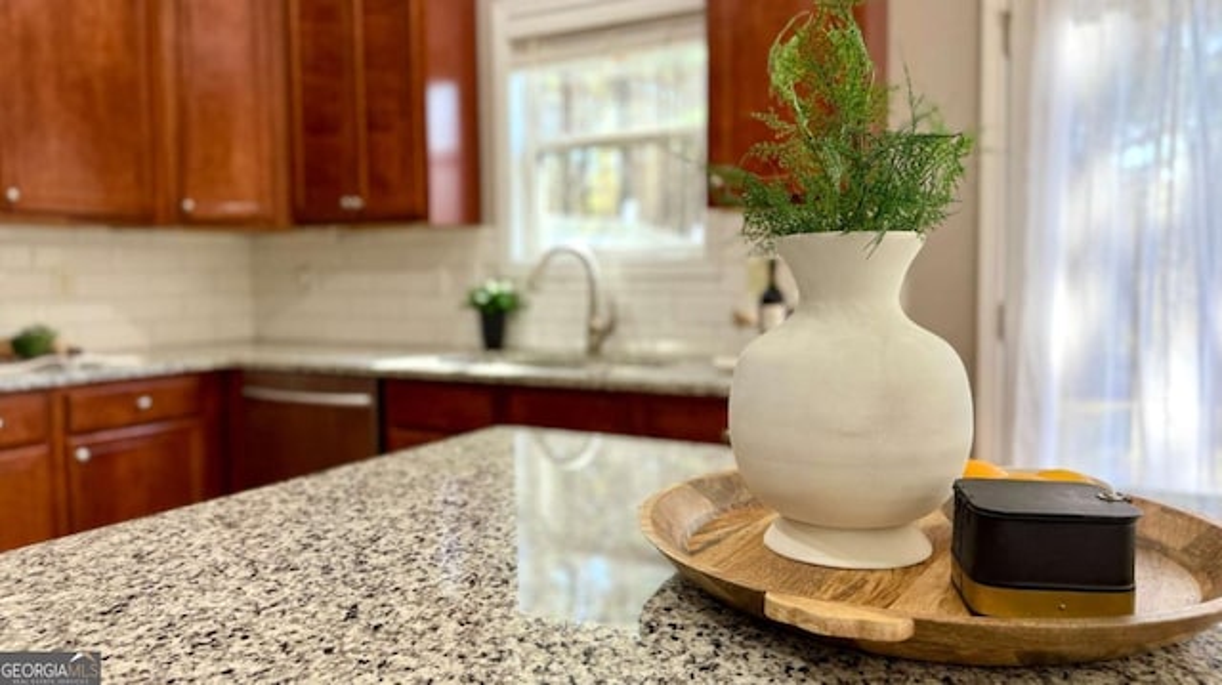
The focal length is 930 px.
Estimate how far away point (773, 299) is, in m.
2.898
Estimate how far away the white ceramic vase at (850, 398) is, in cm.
81.7
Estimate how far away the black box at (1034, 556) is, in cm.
66.6
